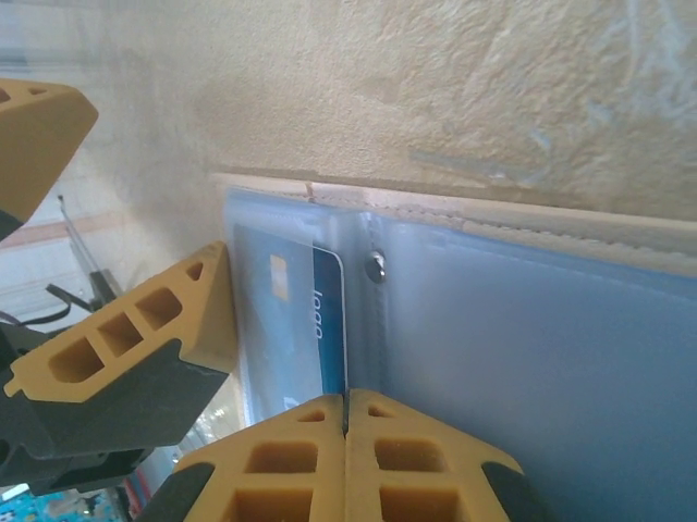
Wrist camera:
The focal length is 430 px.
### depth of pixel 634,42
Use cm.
4.8 cm

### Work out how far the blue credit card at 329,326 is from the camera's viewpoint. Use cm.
10.3 cm

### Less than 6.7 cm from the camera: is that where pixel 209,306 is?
nope

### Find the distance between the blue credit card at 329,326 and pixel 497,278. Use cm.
4.7 cm

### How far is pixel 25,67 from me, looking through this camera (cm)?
51.7 cm

